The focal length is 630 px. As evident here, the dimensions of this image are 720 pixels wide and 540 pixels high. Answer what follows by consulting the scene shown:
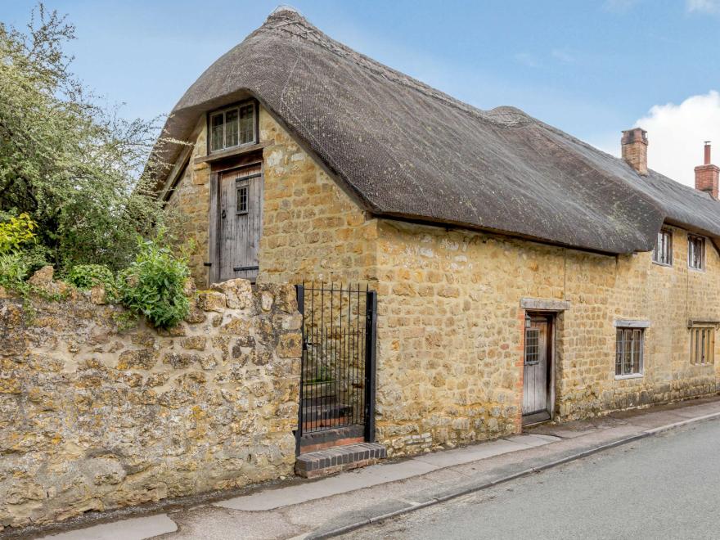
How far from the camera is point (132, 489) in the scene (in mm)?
5590

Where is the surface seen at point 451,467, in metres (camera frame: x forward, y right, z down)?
(7.75, 1.12, 2.42)

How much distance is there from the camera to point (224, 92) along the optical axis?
31.0ft

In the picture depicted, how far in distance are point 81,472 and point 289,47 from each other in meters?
7.04

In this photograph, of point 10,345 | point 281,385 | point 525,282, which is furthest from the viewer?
point 525,282

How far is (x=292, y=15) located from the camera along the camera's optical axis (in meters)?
11.2

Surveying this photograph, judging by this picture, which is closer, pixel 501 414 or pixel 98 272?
pixel 98 272

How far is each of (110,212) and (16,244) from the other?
308 centimetres

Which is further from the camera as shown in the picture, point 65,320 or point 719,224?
point 719,224

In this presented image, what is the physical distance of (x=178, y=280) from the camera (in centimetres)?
579

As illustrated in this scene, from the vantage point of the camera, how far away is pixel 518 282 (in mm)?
10117

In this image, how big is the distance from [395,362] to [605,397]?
6.56 meters

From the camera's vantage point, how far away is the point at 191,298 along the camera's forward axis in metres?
6.04

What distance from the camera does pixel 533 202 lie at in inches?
405

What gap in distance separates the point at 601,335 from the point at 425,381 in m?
5.54

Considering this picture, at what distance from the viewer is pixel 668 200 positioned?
15.9 metres

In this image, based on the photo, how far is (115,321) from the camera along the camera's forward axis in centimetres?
554

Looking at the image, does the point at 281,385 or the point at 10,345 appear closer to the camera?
the point at 10,345

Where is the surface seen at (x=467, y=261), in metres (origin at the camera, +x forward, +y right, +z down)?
(9.16, 1.56, -0.12)

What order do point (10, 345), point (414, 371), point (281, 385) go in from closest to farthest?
1. point (10, 345)
2. point (281, 385)
3. point (414, 371)

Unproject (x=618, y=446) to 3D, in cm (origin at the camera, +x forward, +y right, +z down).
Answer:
(968, 395, 270)

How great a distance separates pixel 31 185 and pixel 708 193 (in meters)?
23.8

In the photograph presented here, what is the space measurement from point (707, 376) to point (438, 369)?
11927 mm
